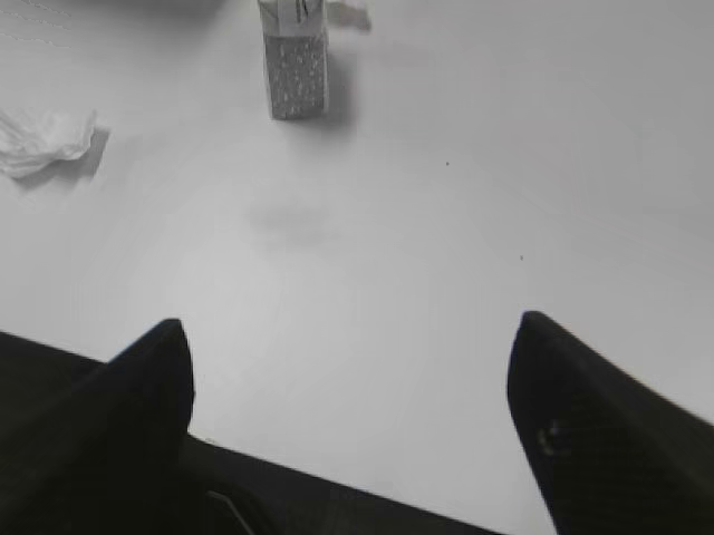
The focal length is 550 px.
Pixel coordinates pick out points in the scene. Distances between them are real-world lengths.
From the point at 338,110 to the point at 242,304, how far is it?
0.492 feet

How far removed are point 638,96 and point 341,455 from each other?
1.041 feet

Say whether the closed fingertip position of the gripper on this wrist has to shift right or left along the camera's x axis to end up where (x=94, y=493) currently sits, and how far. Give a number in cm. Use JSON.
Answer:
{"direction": "left", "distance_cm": 3.6}

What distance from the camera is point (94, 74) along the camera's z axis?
384 millimetres

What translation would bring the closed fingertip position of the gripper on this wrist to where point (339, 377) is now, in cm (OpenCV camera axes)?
(-1.0, 5.0, 19.3)

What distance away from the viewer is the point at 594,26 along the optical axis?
414 mm

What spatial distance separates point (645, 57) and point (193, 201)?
0.34 m

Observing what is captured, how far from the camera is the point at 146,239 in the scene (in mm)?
341

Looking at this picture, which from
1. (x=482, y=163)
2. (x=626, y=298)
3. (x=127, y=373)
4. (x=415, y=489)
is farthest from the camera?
(x=482, y=163)

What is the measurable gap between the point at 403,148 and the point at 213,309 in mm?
162

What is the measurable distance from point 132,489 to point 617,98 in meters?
0.40

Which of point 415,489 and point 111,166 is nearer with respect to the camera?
point 415,489

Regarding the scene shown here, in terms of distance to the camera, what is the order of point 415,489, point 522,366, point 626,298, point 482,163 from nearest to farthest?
point 522,366 → point 415,489 → point 626,298 → point 482,163

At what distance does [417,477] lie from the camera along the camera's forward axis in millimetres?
296

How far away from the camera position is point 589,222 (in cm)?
35.6

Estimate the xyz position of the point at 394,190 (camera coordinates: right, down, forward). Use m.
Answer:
(0.023, -0.037, 0.359)

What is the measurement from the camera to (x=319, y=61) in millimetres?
327

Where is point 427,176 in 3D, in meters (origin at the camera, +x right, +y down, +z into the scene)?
(0.046, -0.047, 0.364)

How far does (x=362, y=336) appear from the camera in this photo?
1.061 ft

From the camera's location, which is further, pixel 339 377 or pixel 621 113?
pixel 621 113

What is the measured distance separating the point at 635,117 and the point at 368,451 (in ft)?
0.95

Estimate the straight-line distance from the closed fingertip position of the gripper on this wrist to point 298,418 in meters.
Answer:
0.20

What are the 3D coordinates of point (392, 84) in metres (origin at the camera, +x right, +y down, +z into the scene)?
(0.023, -0.116, 0.389)

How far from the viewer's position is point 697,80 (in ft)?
1.31

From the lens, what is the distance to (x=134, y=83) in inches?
15.06

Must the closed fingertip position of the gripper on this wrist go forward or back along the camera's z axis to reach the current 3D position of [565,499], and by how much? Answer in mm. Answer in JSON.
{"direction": "back", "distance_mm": 23}

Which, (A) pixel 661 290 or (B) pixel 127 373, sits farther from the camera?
(A) pixel 661 290
